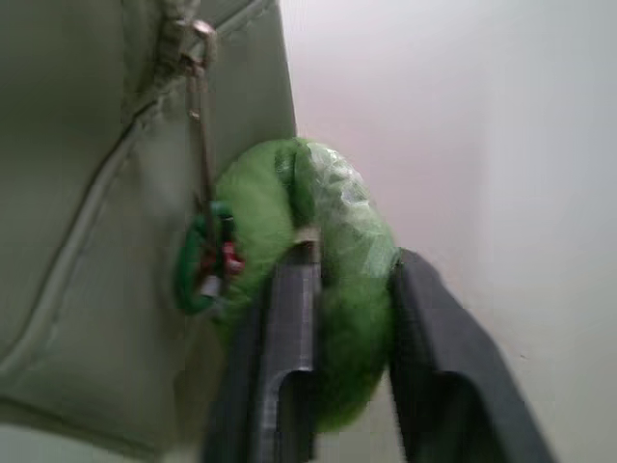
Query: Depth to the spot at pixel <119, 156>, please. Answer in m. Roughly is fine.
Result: 0.07 metres.
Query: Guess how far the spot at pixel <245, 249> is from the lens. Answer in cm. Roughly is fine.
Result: 9 centimetres.
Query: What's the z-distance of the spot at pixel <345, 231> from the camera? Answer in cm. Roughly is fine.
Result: 8 centimetres.
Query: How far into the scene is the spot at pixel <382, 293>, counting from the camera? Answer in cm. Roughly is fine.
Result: 7 centimetres.
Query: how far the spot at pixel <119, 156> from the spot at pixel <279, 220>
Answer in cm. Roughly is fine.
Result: 4 centimetres.
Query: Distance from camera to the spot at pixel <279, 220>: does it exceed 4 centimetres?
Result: Yes.
